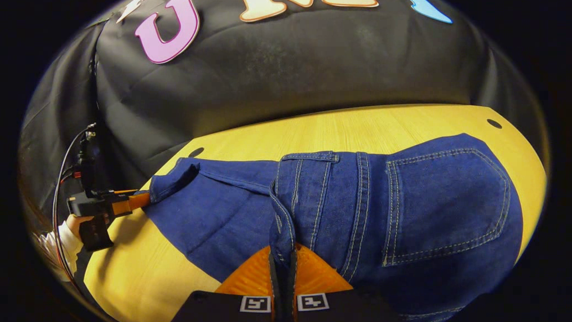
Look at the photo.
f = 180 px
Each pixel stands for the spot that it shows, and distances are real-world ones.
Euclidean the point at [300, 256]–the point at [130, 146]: 88 cm
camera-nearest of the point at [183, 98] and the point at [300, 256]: the point at [300, 256]
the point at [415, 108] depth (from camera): 40 cm
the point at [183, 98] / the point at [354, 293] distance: 64 cm
